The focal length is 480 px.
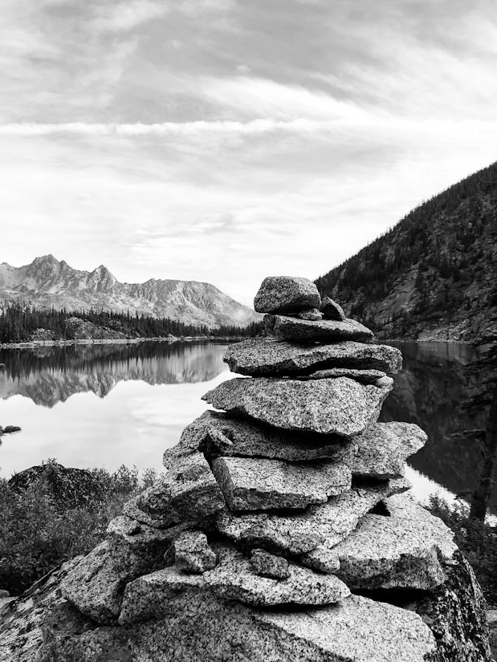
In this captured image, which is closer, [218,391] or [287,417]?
[287,417]

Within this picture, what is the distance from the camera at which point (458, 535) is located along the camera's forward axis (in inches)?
800

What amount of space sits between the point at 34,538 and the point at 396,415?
126 ft

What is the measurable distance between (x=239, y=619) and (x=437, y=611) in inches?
142

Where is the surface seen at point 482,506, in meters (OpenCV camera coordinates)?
(11.00, 8.31, 22.67)

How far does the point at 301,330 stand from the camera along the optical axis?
1084cm

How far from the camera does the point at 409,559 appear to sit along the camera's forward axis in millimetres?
7895

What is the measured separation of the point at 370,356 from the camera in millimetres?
10883

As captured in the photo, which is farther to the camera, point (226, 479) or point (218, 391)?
point (218, 391)

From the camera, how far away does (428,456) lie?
36.1 metres

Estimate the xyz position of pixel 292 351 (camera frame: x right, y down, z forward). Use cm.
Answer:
(96, 48, 1060)

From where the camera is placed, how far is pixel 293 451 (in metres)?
9.10

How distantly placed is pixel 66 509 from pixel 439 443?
2924 centimetres

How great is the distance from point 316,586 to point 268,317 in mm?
6166

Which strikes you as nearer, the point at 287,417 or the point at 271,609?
the point at 271,609

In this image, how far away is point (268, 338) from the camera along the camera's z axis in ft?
38.3

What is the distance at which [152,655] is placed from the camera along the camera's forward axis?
259 inches

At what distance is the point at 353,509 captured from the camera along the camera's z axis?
8.65 m

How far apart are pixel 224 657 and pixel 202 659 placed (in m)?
0.33

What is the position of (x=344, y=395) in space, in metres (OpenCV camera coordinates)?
(1.83, 1.26, 9.29)

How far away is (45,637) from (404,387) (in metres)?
65.9

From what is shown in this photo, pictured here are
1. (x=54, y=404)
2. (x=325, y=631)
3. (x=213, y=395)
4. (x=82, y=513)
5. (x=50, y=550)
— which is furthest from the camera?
(x=54, y=404)

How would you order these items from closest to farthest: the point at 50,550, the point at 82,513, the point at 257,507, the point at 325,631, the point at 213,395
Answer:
1. the point at 325,631
2. the point at 257,507
3. the point at 213,395
4. the point at 50,550
5. the point at 82,513
